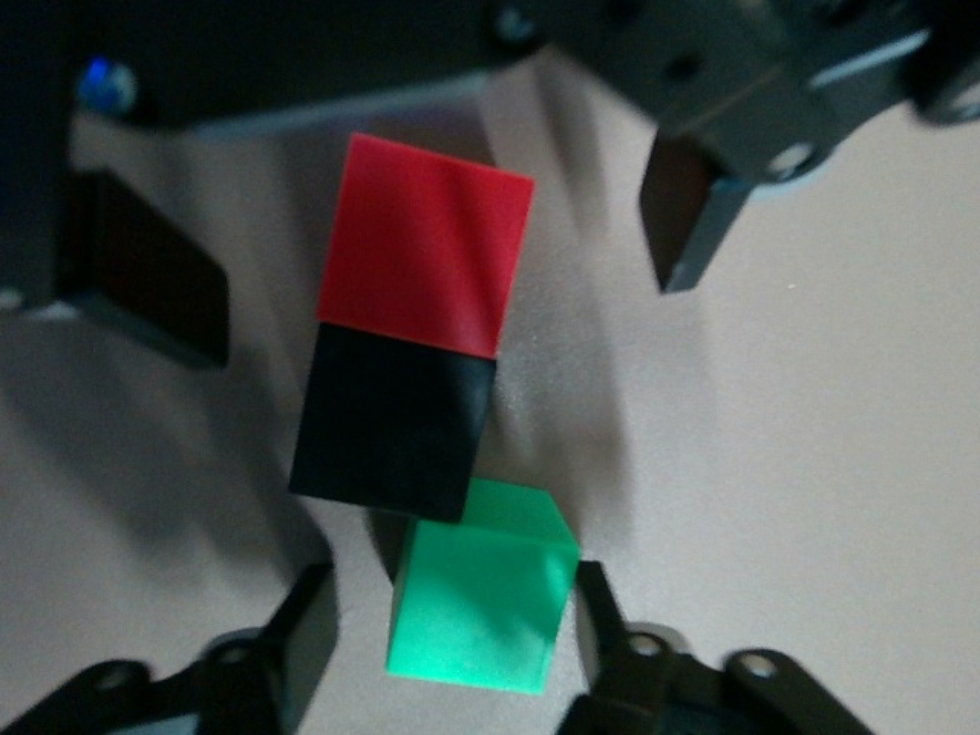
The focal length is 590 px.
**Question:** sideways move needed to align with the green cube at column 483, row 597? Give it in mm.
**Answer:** Right: 8 millimetres

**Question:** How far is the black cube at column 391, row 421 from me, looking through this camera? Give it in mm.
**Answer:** 119 millimetres

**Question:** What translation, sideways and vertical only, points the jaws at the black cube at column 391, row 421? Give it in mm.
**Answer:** Left: 10 millimetres, then up: 54 millimetres

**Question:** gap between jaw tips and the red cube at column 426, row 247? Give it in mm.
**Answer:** 97 millimetres

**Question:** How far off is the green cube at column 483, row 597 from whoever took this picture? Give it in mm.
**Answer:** 126 millimetres

